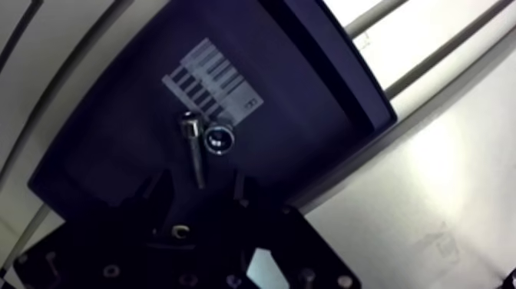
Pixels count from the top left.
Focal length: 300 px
**Quick question, how long is the white label seen at (206, 84)?
[1] 5.0 cm [2] 10.6 cm**
1

**The white label seen at (206, 84) less wide than 6 cm?
[1] No [2] Yes**
2

**Quick one: depth of the white label seen at (206, 84)?
[1] 26.9 cm [2] 16.2 cm**
2

